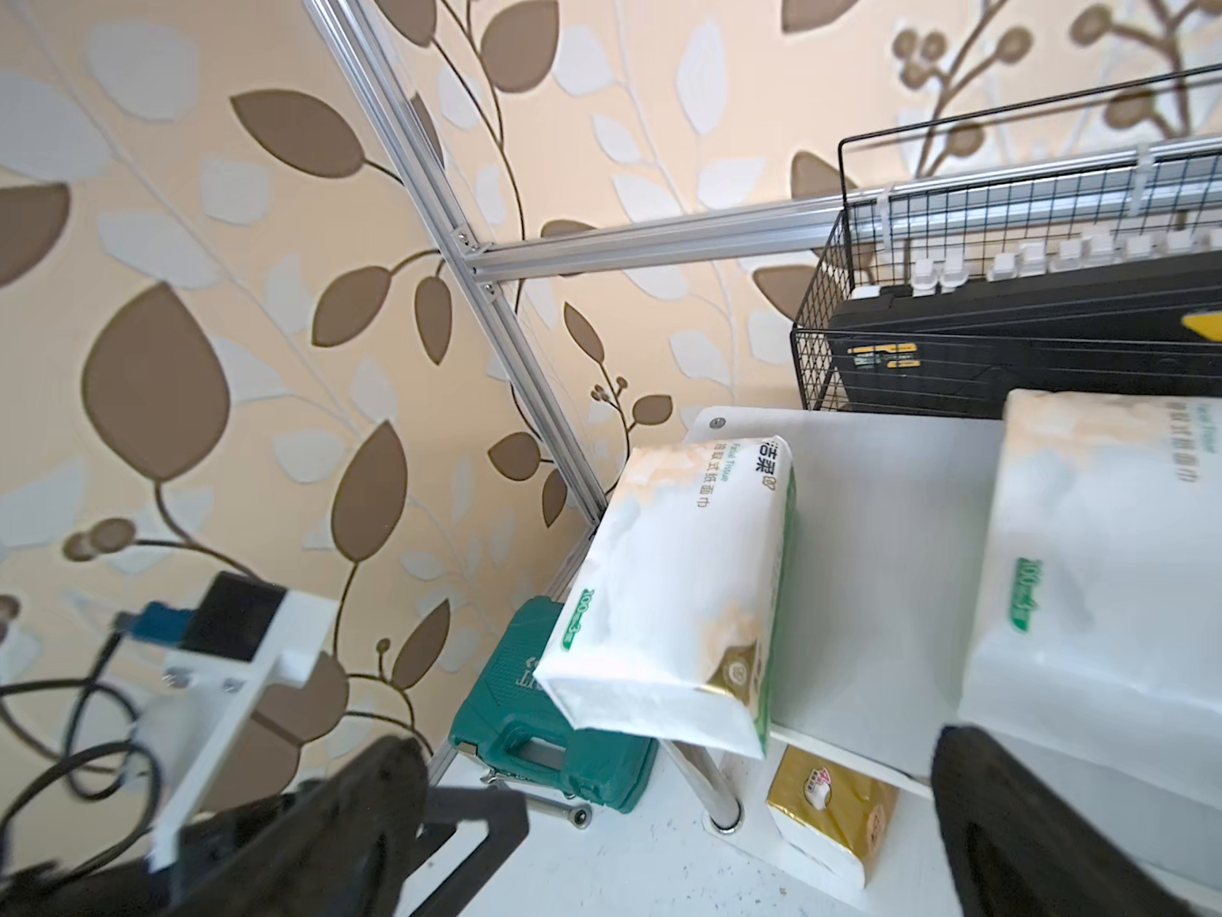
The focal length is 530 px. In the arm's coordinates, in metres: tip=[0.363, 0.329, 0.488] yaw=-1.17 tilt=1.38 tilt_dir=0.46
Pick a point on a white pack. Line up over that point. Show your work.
White pack: at (657, 650)
Going straight down, the gripper lands at: (757, 905)
Gap right in the picture: about -0.026 m
Gap up in the picture: about 0.072 m
Picture right, in the arm's axes = (cos(yaw), sin(yaw)) = (cos(-1.17), sin(-1.17)) = (0.390, -0.921)
Picture up, in the arm's axes = (-sin(yaw), cos(yaw)) = (0.921, 0.390)
Move = gap right * picture right + gap up * picture up = -0.026 * (0.390, -0.921) + 0.072 * (0.921, 0.390) = (0.056, 0.052) m
New position = tip + move = (0.363, 0.329) + (0.056, 0.052) = (0.419, 0.381) m
Distance to move = sqrt(0.056^2 + 0.052^2) = 0.076 m
Lined up before moving (within 0.02 m)? 0.076 >= 0.02, so no
